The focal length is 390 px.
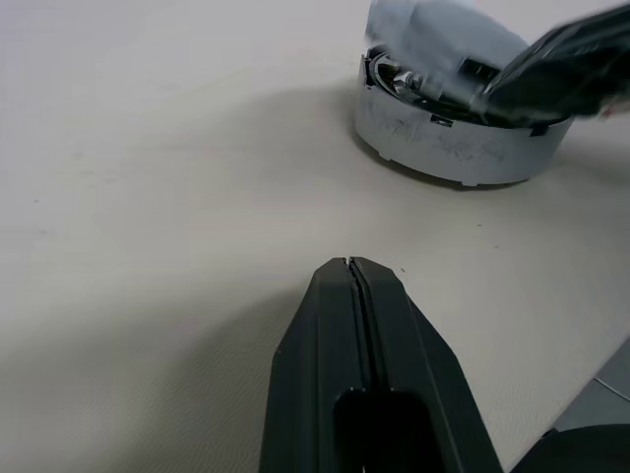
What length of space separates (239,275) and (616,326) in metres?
0.113

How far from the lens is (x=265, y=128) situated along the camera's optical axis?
0.175 m

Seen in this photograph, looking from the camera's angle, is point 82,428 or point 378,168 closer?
point 82,428

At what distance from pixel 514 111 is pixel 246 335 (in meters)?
0.119

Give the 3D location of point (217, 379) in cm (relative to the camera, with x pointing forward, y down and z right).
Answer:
(8.9, 3.3, -2.2)

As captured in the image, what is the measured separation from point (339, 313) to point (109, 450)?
2.17 inches

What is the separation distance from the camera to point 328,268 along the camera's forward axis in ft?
0.286

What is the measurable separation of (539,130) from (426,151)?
4.1cm

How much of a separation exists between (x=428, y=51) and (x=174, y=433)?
14.5 cm

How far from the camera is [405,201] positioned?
15.0 centimetres

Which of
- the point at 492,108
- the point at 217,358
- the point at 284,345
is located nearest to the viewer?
the point at 284,345

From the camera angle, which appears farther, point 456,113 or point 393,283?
point 456,113

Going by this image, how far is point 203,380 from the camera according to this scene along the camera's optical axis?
0.088m

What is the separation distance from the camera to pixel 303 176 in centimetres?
15.4

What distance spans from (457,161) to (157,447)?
0.134m

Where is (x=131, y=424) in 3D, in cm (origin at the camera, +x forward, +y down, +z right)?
(8.1, 3.9, -3.9)

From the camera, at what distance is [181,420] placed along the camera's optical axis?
3.23 inches

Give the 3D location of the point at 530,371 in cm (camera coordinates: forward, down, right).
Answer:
(10.1, 3.5, 5.6)

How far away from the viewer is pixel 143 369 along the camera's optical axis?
0.089 metres

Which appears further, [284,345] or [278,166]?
[278,166]

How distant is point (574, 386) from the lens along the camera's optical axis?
100mm

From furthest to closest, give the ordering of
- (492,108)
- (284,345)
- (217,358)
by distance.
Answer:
(492,108) → (217,358) → (284,345)

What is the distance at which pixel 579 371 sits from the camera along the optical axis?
0.103 metres
